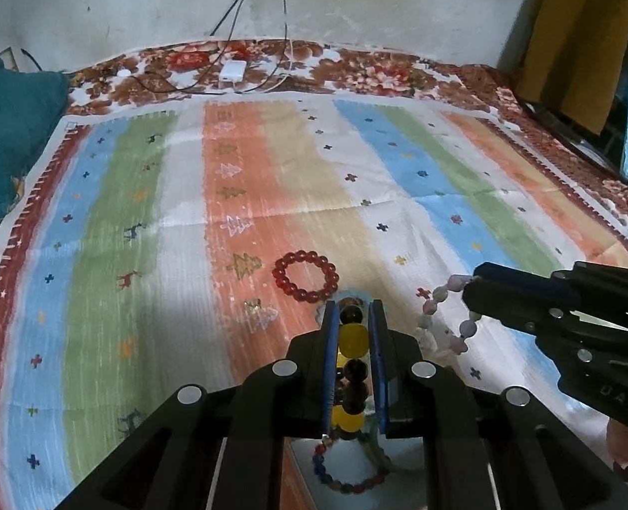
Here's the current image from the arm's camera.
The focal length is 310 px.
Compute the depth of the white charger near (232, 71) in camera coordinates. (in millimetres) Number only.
751

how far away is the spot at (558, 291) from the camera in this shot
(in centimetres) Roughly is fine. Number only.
11

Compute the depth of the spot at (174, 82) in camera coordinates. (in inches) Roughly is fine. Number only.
27

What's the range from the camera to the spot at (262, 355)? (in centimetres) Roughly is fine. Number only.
28

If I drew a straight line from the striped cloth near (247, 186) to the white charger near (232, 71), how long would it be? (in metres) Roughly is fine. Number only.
0.54

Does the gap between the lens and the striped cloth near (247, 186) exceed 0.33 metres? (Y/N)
Y

